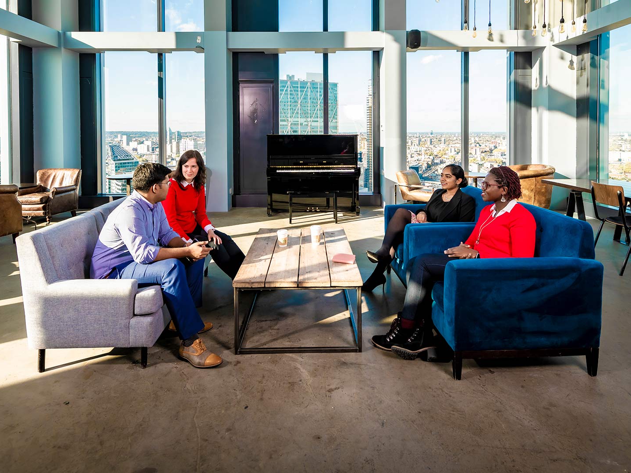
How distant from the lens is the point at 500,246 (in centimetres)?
321

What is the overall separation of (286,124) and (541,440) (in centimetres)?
889

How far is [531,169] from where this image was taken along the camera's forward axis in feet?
30.2

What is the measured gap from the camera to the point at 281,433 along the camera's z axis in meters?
2.32

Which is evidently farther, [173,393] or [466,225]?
[466,225]

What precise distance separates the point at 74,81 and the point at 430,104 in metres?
6.76

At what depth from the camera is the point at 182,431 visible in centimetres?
234

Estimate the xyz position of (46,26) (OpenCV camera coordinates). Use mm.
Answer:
(-4676, -3661, 9249)

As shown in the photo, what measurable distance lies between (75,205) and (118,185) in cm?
174

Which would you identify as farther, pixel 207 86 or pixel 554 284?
pixel 207 86

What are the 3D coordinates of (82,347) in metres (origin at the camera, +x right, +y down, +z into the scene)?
(-1.27, 0.60, 2.91)

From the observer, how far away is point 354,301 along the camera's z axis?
4374 mm

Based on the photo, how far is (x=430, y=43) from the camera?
967 centimetres

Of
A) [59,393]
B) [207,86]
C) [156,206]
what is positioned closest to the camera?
[59,393]

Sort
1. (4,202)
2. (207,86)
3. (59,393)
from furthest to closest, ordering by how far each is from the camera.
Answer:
(207,86) > (4,202) > (59,393)

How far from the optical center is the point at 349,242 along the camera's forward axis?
6.80 metres

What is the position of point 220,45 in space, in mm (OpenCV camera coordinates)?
(-1700, -3402, 9540)

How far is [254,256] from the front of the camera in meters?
3.82

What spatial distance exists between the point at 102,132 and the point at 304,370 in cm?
878

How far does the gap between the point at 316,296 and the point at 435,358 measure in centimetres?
155

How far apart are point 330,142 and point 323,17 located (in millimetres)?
2783

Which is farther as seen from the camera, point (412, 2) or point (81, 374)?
point (412, 2)

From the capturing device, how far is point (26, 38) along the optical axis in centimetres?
849
